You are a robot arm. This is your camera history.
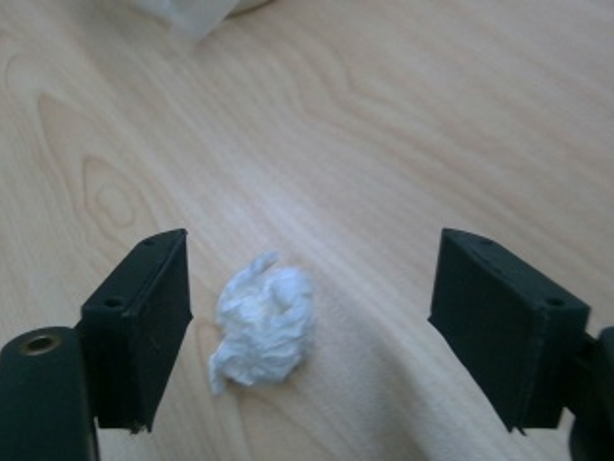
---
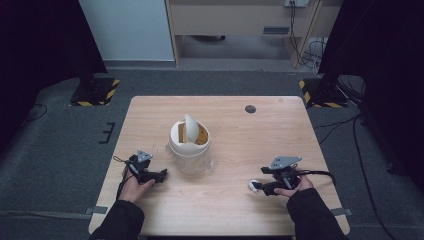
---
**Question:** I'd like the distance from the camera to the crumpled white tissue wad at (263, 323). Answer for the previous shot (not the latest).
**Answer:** 136 mm

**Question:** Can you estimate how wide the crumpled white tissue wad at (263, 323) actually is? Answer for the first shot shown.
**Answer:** 32 mm

